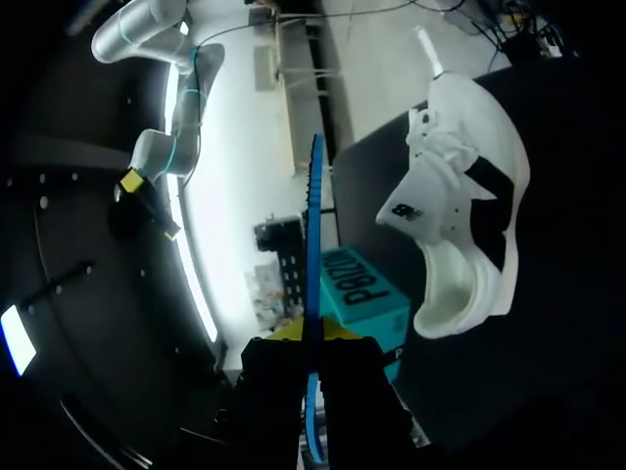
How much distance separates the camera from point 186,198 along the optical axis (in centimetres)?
277.9

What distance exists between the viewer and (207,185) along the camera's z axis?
109.88 inches

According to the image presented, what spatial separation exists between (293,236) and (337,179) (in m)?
2.077

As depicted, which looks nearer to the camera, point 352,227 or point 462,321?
point 462,321

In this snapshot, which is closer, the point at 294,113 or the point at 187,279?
the point at 187,279

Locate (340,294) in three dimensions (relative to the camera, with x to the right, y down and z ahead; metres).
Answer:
(0.062, 0.135, 0.454)

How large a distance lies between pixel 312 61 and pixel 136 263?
4256 mm

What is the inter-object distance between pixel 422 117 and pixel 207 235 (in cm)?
329.1

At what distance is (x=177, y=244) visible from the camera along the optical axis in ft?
8.021

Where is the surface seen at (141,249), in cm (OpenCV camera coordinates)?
(-259.6, 20.3, 233.5)

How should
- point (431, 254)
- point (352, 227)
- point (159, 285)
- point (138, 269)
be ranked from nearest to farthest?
point (431, 254) < point (352, 227) < point (138, 269) < point (159, 285)

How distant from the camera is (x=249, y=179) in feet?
9.392

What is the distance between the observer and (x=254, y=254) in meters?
3.090

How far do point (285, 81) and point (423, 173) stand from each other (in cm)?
285.1

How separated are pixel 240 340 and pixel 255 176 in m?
2.970

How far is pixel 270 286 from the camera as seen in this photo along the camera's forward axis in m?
3.124

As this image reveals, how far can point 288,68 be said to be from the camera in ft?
8.475

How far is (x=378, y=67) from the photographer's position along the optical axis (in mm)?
1333

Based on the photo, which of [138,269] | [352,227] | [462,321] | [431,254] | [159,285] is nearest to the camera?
[462,321]

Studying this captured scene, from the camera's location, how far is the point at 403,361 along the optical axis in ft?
1.377

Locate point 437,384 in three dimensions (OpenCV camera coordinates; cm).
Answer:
(24.9, 29.6, 27.6)

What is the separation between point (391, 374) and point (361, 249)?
39.4 cm

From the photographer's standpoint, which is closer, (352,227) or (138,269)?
(352,227)
